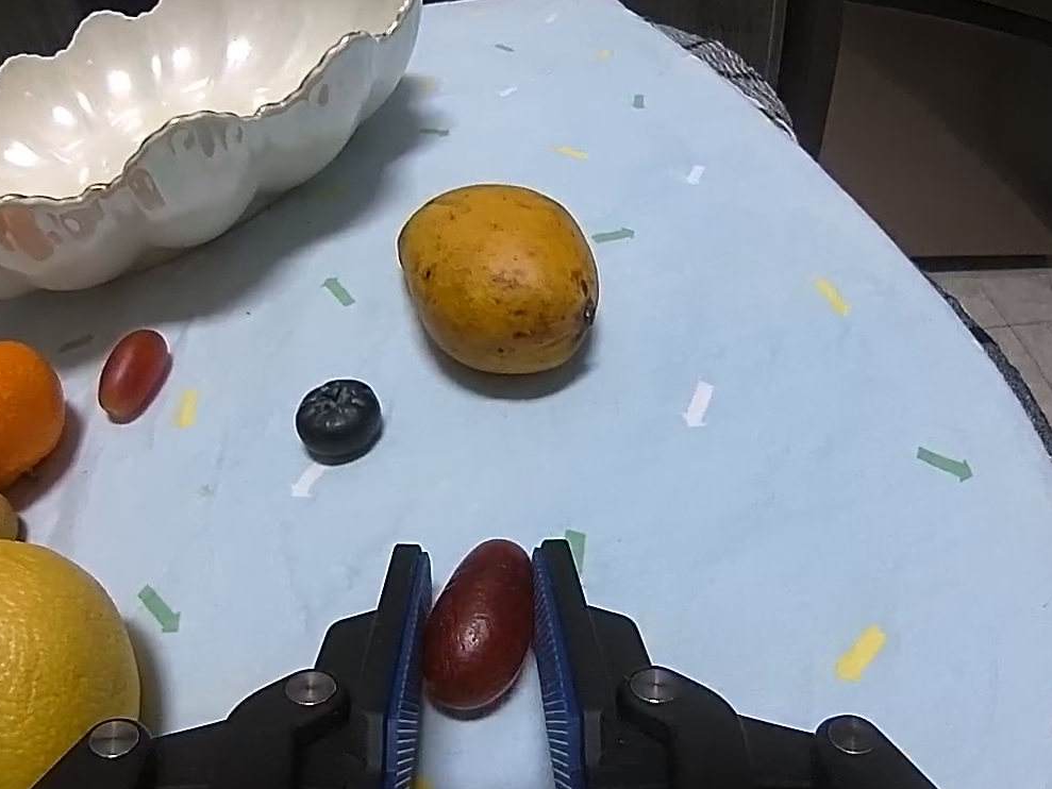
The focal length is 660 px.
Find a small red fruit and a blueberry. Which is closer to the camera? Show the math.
Small red fruit: at (132, 374), depth ≈ 17.5 cm
Blueberry: at (339, 420), depth ≈ 15.4 cm
Comparison: 15.4 < 17.5
Closer to the camera: blueberry
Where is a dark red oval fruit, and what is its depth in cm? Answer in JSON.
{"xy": [478, 624], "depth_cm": 10.4}
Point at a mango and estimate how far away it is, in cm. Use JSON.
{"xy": [499, 277], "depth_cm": 15.0}
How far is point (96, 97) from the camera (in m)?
0.324
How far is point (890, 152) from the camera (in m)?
0.739
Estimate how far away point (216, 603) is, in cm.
13.3
